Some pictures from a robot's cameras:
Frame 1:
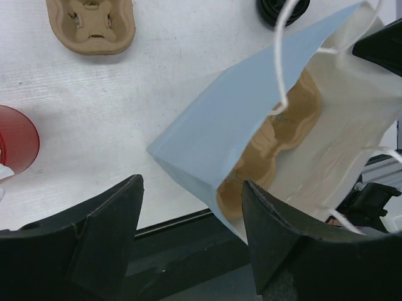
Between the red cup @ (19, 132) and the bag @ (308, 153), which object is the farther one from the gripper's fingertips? red cup
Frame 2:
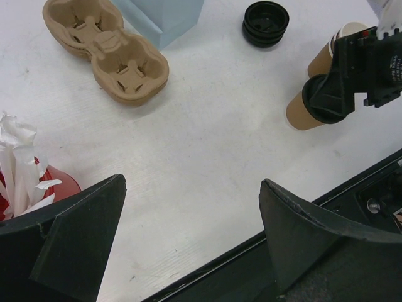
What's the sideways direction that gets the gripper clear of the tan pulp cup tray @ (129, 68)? right
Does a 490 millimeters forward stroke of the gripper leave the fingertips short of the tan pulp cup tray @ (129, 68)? No
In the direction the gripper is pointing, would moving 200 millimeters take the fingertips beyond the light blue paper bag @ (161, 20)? No
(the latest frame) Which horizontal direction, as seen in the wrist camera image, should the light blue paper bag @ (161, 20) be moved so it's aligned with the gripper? right
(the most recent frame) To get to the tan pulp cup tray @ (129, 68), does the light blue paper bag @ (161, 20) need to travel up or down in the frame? down
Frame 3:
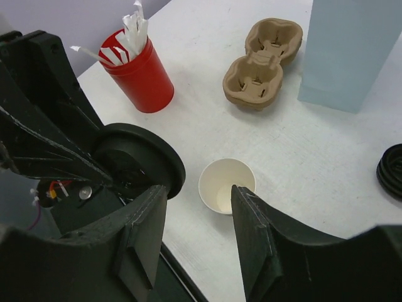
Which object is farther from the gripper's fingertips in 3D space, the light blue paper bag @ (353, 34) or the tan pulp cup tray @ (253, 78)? tan pulp cup tray
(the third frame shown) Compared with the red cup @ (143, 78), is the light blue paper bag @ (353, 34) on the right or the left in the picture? right
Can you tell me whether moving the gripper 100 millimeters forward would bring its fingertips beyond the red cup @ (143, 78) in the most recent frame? No
